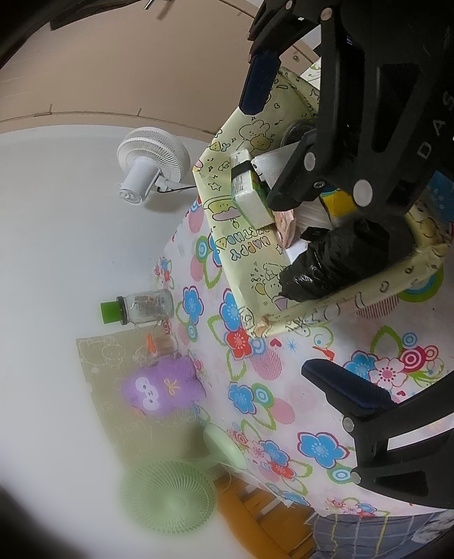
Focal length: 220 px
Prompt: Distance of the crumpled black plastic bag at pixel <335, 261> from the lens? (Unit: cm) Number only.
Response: 13.4

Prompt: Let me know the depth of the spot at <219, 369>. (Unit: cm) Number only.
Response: 40.5

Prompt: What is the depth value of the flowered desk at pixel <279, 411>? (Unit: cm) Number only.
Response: 29.1

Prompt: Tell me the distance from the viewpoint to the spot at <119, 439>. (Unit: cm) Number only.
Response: 38.5

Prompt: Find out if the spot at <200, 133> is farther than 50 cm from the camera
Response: yes

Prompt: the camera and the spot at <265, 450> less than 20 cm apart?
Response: no

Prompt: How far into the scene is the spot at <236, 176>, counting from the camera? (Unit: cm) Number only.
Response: 19.0

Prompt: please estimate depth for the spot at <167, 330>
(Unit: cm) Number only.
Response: 59.5

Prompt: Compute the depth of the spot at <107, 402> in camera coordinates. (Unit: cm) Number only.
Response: 42.2

